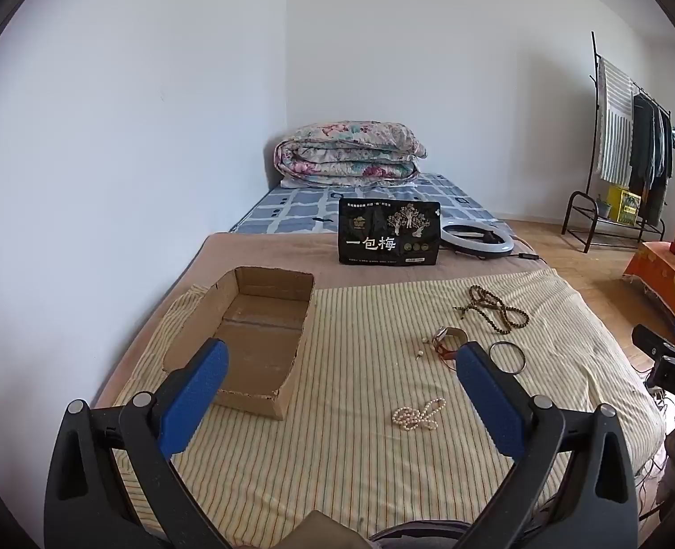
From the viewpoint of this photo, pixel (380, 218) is 0.599 m away.
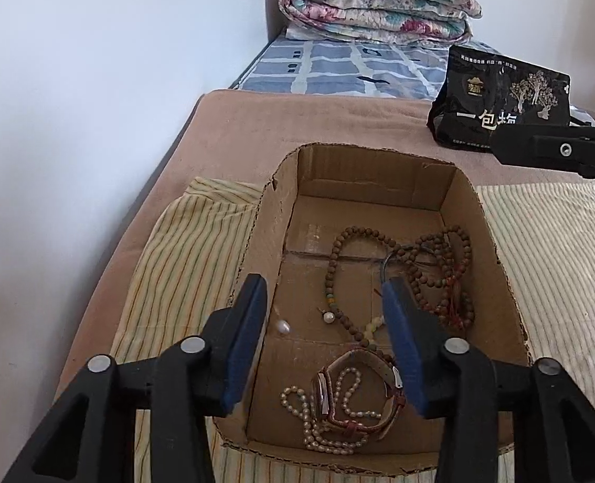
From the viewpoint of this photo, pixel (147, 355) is 0.219 m away.
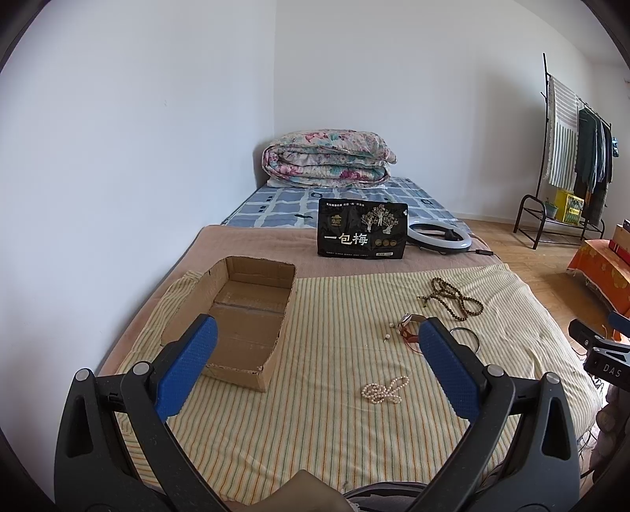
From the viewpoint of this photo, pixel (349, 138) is 1.207 m away.
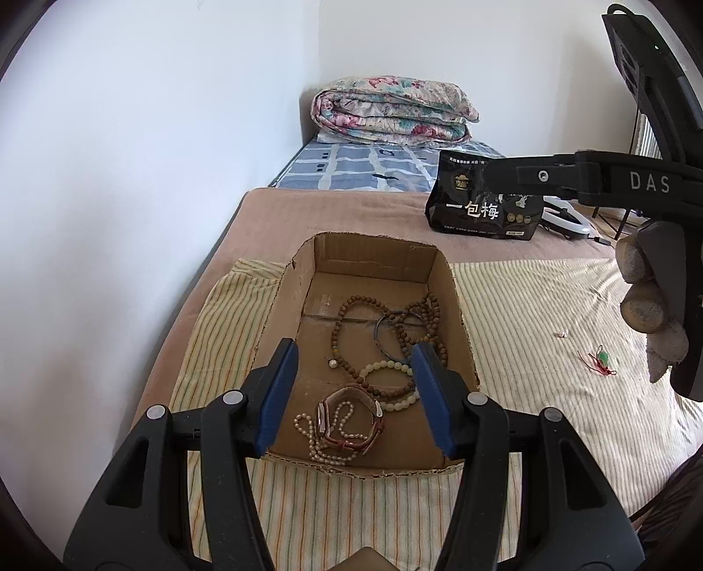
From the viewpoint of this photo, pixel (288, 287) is 0.279 m away.
